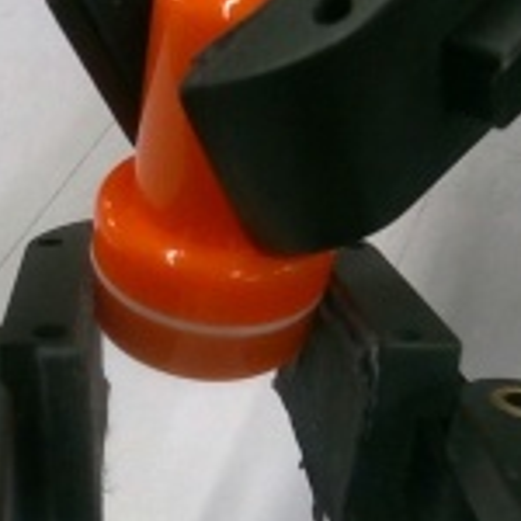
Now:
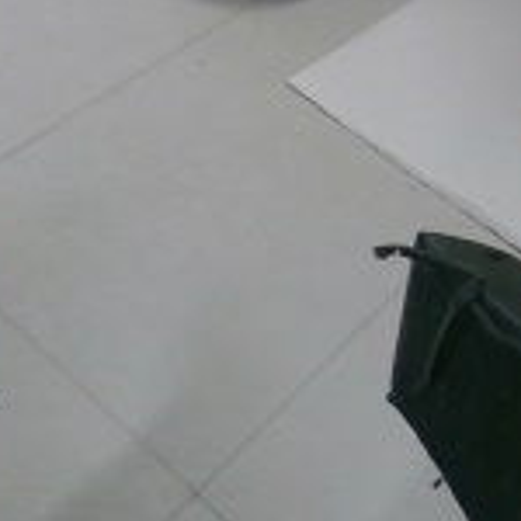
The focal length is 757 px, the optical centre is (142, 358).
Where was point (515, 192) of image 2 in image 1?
out of view
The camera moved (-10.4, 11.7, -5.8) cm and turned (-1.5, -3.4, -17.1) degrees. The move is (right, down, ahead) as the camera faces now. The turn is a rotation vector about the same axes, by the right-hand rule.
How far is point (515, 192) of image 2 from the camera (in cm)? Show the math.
Same point in image 1: out of view, so can't triangulate
Depth: about 19.2 cm
